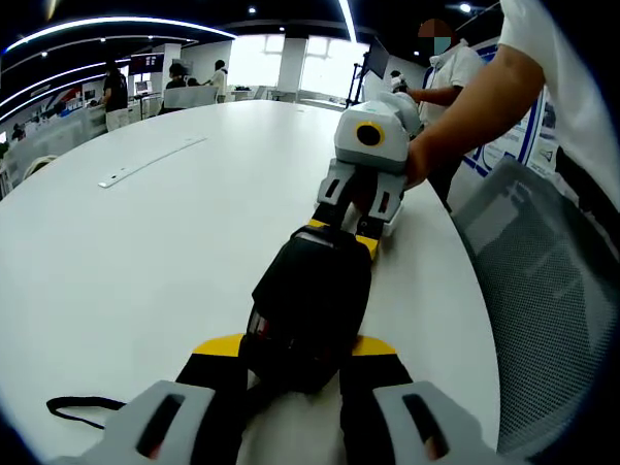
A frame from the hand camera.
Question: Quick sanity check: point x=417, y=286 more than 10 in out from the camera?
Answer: No

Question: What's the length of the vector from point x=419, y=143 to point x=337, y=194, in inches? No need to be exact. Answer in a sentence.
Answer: Point x=419, y=143 and point x=337, y=194 sit about 6 in from each other.

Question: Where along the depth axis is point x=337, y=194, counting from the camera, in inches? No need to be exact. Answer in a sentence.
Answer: Seen from the camera, point x=337, y=194 lies at a depth of 9 in.

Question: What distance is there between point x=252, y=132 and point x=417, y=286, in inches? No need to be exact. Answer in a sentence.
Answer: The direct distance between point x=252, y=132 and point x=417, y=286 works out to 22 in.

